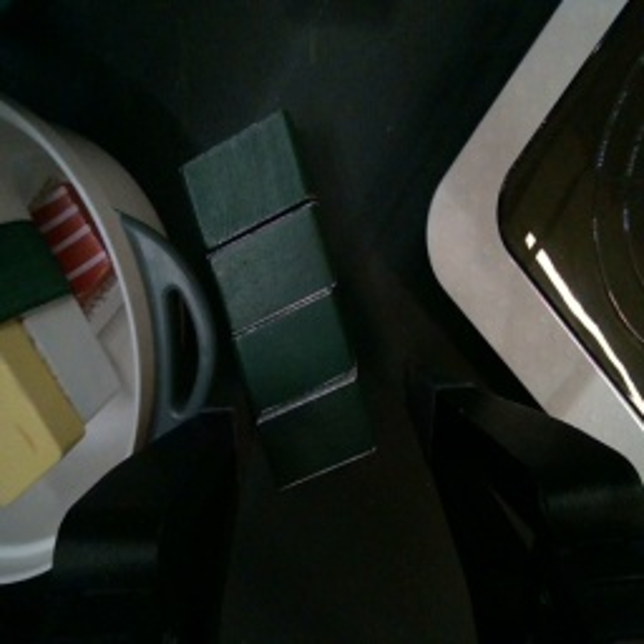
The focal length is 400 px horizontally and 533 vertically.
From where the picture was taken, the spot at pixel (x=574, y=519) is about 7.1 centimeters away.
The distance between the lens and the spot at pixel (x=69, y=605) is 6.8 centimeters.
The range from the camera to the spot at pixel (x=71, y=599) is 6.8 centimeters.
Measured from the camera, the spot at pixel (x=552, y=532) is 7.1 centimeters away.
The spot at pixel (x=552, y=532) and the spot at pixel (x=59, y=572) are 8.8 centimeters apart.
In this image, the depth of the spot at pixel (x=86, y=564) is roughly 6.8 centimeters.
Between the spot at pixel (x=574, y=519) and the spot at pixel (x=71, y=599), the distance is 9.0 centimeters.
